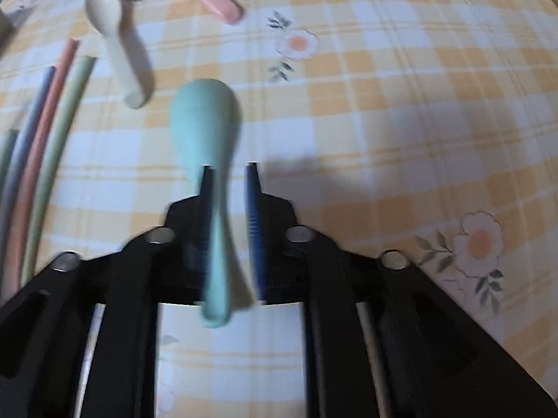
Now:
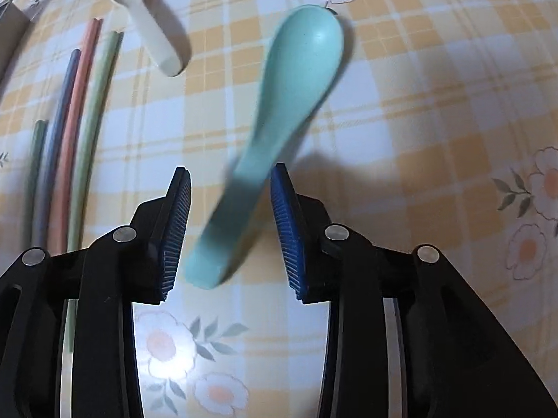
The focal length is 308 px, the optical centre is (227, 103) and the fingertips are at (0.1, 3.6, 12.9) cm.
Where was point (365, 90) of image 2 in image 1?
[303, 145]
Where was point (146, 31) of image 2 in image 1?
[117, 61]
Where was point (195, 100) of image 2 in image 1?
[151, 134]
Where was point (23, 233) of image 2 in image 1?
out of view
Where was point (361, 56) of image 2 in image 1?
[305, 113]
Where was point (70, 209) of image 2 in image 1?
[31, 217]
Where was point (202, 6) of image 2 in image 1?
[170, 45]
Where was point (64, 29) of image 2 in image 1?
[44, 43]
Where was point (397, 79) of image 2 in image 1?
[336, 137]
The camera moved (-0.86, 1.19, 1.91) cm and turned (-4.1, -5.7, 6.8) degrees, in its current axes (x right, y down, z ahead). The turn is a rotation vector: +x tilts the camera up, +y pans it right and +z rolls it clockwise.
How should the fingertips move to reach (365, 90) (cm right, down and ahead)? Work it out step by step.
Same point in image 1: (303, 145)
Lens distortion: too large to triangulate
Depth: about 14.3 cm
Right of the camera: about 6.9 cm
Down from the camera: about -0.7 cm
From the fingertips = (right, down, depth) - fingertips = (6.9, -0.7, 14.3) - (0.1, 3.6, 12.9) = (6.8, -4.3, 1.4) cm
Between the fingers? no
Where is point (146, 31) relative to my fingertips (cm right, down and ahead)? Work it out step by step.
Same point in image 1: (117, 61)
Lens distortion: too large to triangulate
Depth: about 18.9 cm
Right of the camera: about -5.2 cm
Down from the camera: about -4.7 cm
From the fingertips = (right, down, depth) - fingertips = (-5.2, -4.7, 18.9) - (0.1, 3.6, 12.9) = (-5.3, -8.3, 6.0) cm
Between the fingers? no
